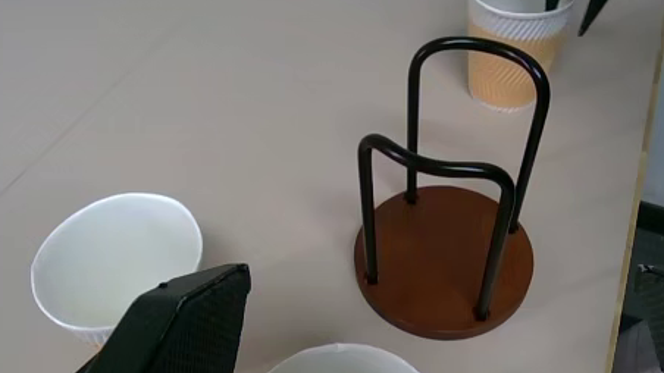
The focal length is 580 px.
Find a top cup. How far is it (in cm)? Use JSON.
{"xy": [130, 243], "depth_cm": 28.5}
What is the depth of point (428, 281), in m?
0.332
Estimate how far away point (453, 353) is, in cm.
31.4
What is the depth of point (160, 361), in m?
0.068
